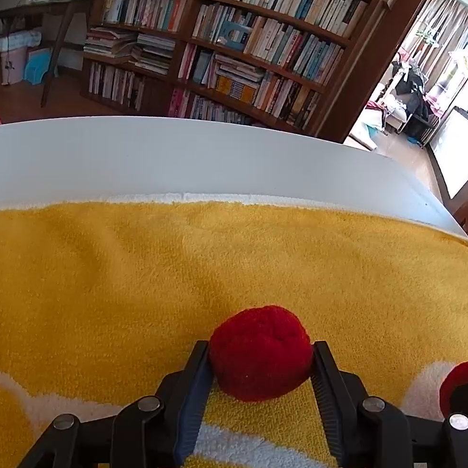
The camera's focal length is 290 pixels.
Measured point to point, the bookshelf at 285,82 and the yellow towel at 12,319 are 139.3 cm apart.
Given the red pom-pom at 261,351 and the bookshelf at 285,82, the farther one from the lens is the bookshelf.
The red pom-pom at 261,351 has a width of 3.7 cm.
